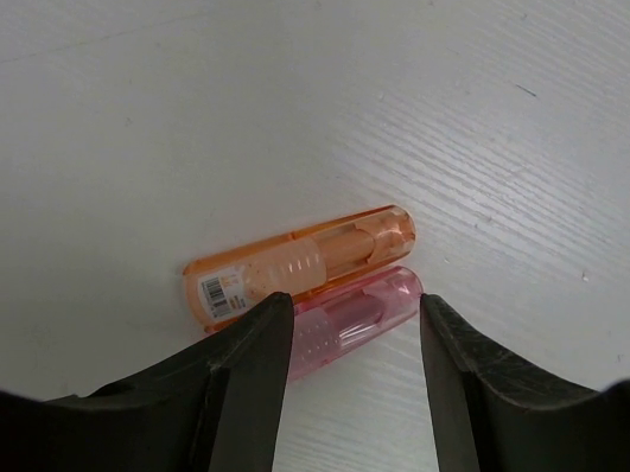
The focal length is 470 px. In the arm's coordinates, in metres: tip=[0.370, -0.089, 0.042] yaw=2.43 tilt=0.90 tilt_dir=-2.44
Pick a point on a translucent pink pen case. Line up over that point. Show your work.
Translucent pink pen case: at (348, 316)
Going straight down, the gripper lands at: (345, 296)
Offset right in the picture ≈ 0.001 m
Offset up in the picture ≈ -0.007 m
Picture right, in the arm's axes = (cos(yaw), sin(yaw)) = (cos(2.43), sin(2.43)) = (-0.757, 0.653)
Picture up, in the arm's axes = (-sin(yaw), cos(yaw)) = (-0.653, -0.757)
Move = offset right · picture right + offset up · picture up = 0.001 · (-0.757, 0.653) + (-0.007) · (-0.653, -0.757) = (0.004, 0.006) m
Target = tip + move = (0.370, -0.089) + (0.004, 0.006) = (0.374, -0.083) m
Length of the move = √(0.004² + 0.006²) = 0.007 m
Already lined up (within 0.02 m)? 0.007 < 0.02, so yes
